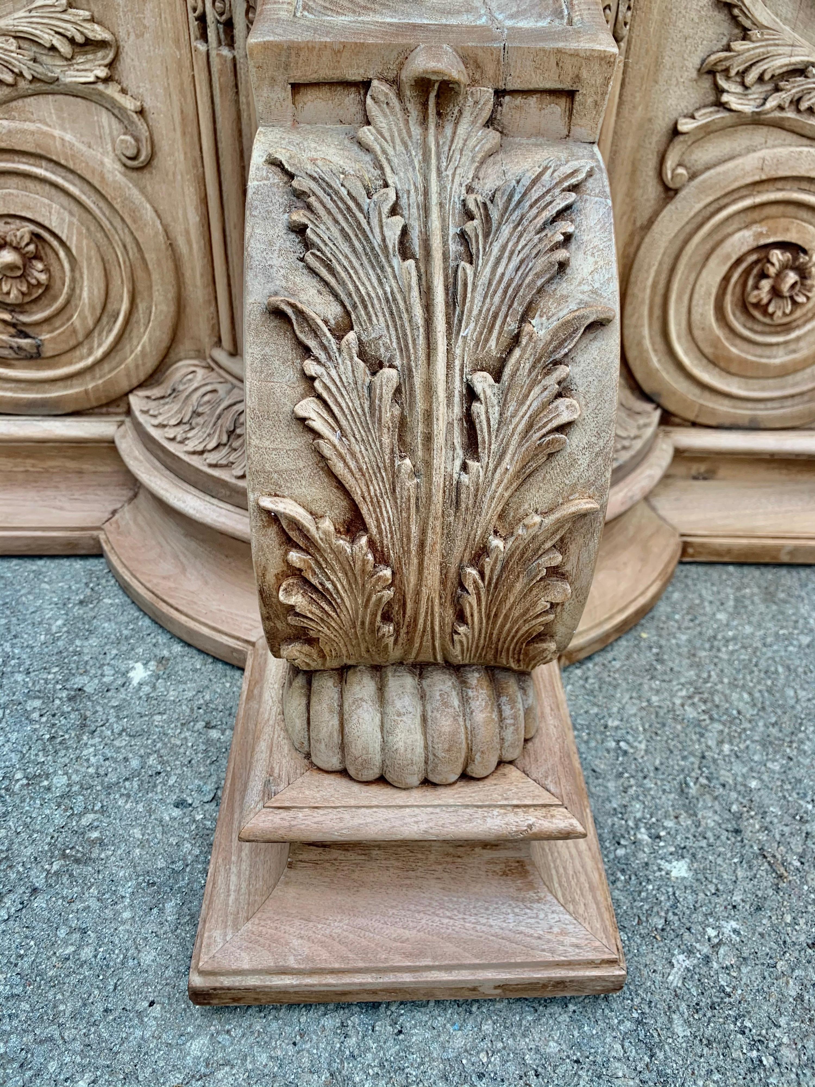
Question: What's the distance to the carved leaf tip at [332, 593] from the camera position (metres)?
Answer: It's about 0.573 metres away.

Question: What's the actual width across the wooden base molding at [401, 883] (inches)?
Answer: It measures about 8.6 inches.

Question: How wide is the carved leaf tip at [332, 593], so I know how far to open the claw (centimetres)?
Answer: Best guess: 5.5 centimetres.

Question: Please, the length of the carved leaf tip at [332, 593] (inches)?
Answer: Maybe 3.4 inches.

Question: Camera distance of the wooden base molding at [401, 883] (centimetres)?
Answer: Somewhere near 64.1 centimetres.

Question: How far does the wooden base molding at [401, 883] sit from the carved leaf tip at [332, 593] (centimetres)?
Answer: roughly 18.1 centimetres

